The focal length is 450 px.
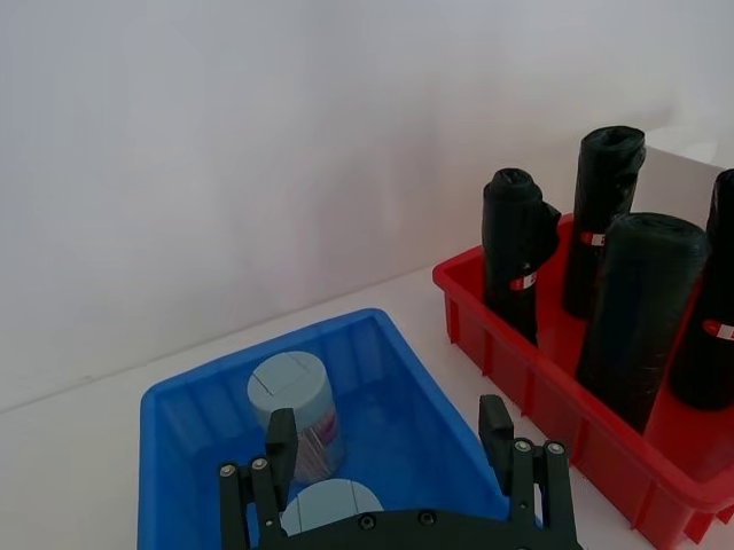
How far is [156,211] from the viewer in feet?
1.183

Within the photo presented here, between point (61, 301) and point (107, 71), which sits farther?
point (61, 301)

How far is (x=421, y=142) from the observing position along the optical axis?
16.91 inches

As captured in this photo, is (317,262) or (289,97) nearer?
(289,97)

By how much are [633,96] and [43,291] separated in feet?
2.023

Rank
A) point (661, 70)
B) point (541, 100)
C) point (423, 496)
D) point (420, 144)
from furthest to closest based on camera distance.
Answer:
1. point (661, 70)
2. point (541, 100)
3. point (420, 144)
4. point (423, 496)

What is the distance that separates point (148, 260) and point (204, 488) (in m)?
0.187

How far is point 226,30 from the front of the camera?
32.2cm

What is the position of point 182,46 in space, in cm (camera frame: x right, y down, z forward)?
(-13.1, -15.7, 31.6)

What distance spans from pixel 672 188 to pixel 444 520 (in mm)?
404

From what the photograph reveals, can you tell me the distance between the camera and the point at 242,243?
1.324 ft

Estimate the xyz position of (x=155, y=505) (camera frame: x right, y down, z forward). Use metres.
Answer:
(-0.109, 0.120, 0.228)

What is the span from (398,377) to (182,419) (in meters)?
0.153

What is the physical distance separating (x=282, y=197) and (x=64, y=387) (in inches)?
10.13

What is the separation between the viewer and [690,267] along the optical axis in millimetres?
207

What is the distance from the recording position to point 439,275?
36.8cm

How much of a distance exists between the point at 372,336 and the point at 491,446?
18.8 cm

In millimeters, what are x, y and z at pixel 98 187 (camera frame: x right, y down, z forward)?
(-202, -61, 335)

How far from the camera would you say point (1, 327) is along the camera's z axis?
0.354m

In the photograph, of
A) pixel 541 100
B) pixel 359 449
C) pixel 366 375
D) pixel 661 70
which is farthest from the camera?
pixel 661 70

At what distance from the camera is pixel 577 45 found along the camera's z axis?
447 millimetres

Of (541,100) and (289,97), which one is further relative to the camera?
(541,100)

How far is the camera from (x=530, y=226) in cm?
28.8
